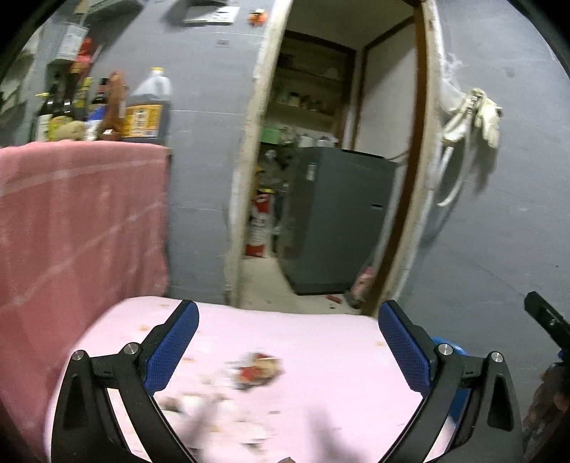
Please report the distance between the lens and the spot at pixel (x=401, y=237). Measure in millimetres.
I'd estimate 878 millimetres.

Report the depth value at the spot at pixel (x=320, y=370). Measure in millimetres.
The camera is 239 millimetres from the spot at pixel (x=320, y=370).

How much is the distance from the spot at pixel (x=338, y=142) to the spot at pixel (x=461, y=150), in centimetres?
The distance is about 132.9 centimetres.

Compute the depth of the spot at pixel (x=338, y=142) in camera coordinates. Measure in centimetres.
I'd say 180.4 centimetres.

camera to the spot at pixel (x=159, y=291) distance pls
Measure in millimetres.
The spot at pixel (x=159, y=291) sits about 520 millimetres away.

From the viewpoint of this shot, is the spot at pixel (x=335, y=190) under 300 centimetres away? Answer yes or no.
yes

